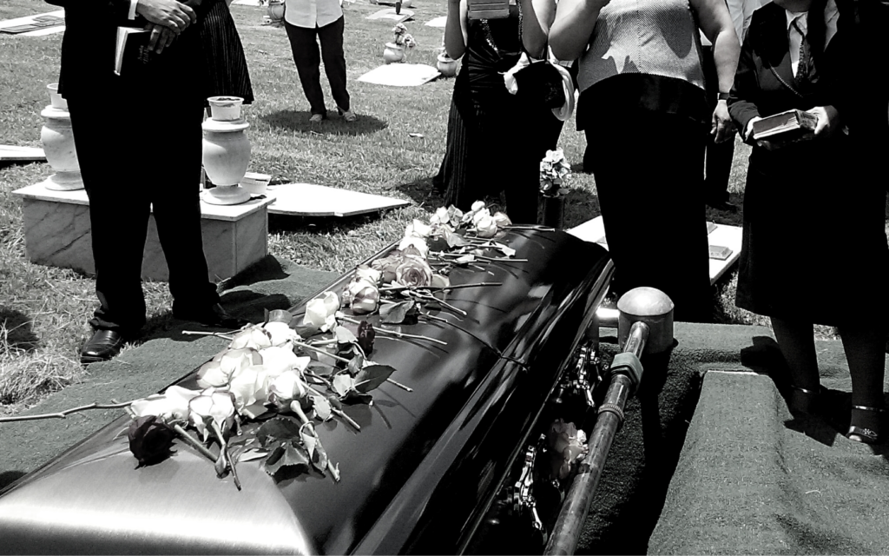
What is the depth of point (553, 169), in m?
4.062
